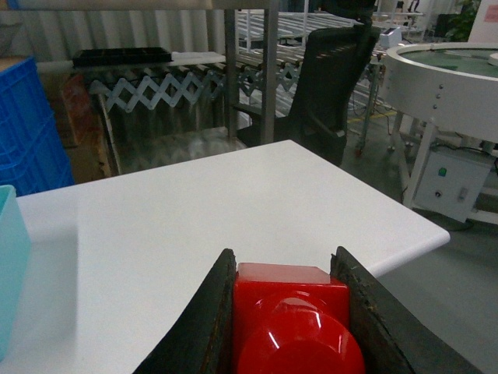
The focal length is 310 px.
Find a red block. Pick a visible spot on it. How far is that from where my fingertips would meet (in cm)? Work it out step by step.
Where the fingertips would meet: pixel (281, 265), depth ≈ 10.1 cm
Red block: pixel (292, 315), depth ≈ 7.0 cm
Forward = object depth - fingertip depth = 7.0 - 10.1 = -3.1 cm
Right of the fingertips ≈ 0.0 cm
Down from the fingertips ≈ 0.4 cm
Straight-line distance = √(forward² + right² + down²) = √((-3.1)² + 0.0² + 0.4²) = 3.1 cm
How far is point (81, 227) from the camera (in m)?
0.553
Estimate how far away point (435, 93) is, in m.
1.435
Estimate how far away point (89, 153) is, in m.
1.123
